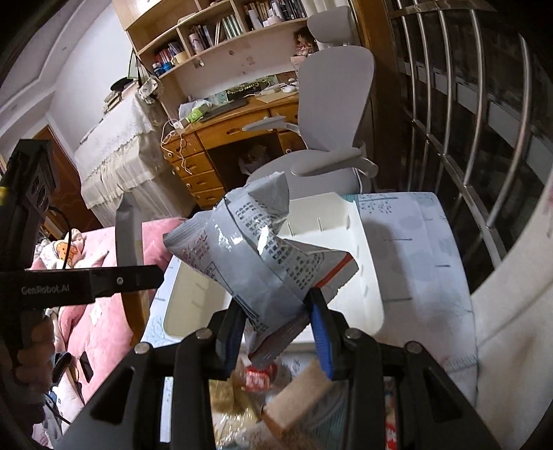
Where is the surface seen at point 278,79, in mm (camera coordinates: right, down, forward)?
(10, -1158, 1229)

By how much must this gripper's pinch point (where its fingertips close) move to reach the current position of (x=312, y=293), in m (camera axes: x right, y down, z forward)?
(0.017, -0.009, -0.025)

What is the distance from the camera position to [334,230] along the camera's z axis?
410 millimetres

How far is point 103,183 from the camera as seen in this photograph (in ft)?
4.792

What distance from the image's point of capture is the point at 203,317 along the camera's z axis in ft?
1.206

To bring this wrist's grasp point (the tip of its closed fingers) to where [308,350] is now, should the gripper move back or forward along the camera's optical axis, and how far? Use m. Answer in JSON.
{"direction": "forward", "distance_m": 0.153}

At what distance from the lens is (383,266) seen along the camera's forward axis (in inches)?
13.12

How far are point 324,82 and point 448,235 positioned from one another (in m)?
0.712

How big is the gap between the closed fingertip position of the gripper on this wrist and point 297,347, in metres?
0.159

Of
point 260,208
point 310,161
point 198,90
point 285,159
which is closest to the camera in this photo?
point 260,208

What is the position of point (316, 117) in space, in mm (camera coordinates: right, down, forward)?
(163, -512, 782)

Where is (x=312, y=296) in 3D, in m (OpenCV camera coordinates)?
(0.017, 0.029, 0.102)

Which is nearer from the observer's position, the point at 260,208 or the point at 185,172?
the point at 260,208

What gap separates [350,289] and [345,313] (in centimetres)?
4.2

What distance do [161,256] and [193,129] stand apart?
83.0 centimetres

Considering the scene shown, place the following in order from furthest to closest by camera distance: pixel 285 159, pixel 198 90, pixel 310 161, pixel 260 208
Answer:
1. pixel 198 90
2. pixel 285 159
3. pixel 310 161
4. pixel 260 208

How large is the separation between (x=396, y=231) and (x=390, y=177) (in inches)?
24.34

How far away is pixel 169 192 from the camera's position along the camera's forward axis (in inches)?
58.76

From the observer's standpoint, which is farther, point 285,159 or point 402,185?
point 285,159

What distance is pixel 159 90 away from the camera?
1070mm

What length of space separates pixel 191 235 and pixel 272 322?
6.8 cm

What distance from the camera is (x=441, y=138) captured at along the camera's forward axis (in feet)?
1.227

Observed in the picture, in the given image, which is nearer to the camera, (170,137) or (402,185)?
(402,185)

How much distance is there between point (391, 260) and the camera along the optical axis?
334 mm

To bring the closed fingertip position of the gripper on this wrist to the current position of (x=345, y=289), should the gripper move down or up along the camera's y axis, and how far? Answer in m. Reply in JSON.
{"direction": "down", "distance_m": 0.046}

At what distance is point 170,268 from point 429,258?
576 mm

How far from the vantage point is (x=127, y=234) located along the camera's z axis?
131mm
